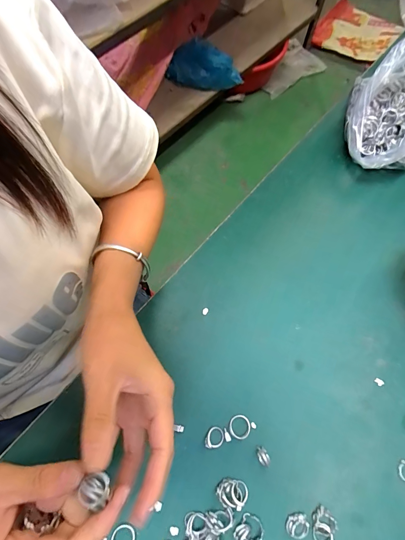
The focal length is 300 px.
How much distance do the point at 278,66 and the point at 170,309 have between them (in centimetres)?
152.9

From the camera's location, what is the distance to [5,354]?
232 millimetres

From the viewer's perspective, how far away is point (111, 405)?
18.3cm

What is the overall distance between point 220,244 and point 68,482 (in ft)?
0.943

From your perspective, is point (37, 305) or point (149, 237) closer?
point (37, 305)

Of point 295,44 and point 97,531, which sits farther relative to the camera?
point 295,44

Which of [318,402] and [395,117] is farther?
[395,117]

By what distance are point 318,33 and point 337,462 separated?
178.5 cm

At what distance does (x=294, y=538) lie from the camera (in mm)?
279

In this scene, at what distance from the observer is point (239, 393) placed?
323mm

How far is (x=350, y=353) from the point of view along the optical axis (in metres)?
0.347

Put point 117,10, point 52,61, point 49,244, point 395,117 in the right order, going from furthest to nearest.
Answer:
point 117,10 > point 395,117 > point 49,244 > point 52,61

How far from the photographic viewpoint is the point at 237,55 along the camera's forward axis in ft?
4.347

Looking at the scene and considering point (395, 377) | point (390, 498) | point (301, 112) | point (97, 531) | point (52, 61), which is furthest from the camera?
point (301, 112)

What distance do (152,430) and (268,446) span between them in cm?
16.7

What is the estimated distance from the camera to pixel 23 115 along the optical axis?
0.180 m

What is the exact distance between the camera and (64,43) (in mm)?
201

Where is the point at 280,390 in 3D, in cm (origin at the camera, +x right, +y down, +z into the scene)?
(8.6, 13.5, 32.7)

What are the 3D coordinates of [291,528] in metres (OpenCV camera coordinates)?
(0.086, 0.249, 0.278)

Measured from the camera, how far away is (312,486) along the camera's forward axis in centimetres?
29.5

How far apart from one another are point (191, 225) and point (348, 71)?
1050 millimetres

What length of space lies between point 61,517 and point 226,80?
1305 millimetres

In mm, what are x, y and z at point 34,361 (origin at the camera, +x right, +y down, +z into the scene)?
(-162, 88, 283)
